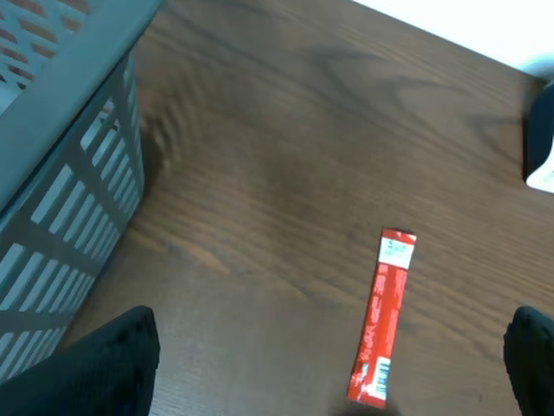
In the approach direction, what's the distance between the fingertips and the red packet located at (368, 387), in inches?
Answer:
Close to 7 inches.
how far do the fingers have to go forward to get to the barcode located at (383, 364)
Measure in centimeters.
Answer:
About 20 centimeters along the axis.
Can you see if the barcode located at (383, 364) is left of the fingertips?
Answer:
Nope
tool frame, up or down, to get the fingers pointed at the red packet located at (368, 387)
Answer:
You'd move down.
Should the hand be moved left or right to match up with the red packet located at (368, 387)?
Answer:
Right, as far as I can tell.
